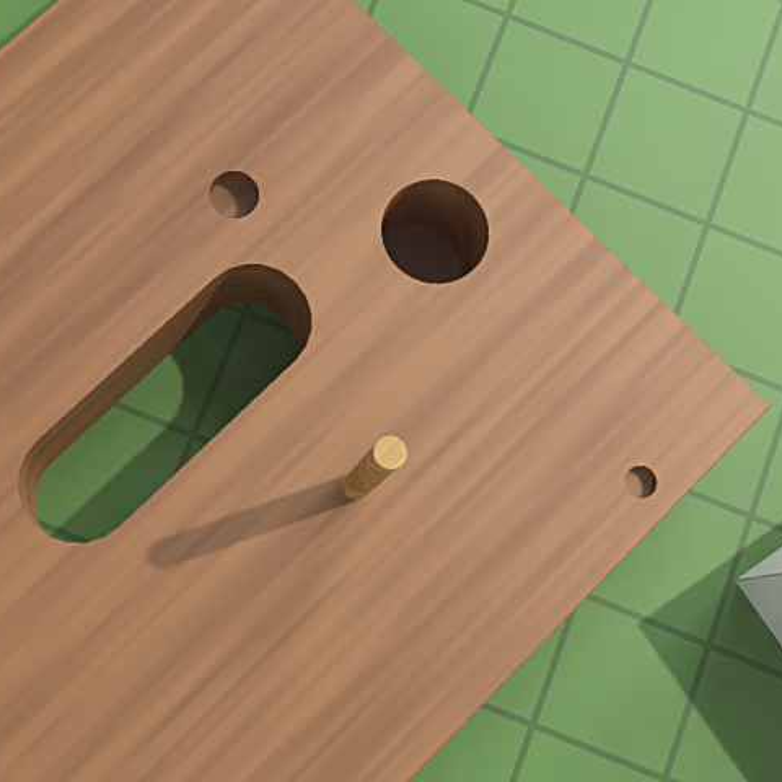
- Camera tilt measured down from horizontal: 76 degrees
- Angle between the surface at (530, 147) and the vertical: 90 degrees
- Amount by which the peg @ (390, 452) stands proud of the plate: 2 inches
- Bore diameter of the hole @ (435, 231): 1 inch
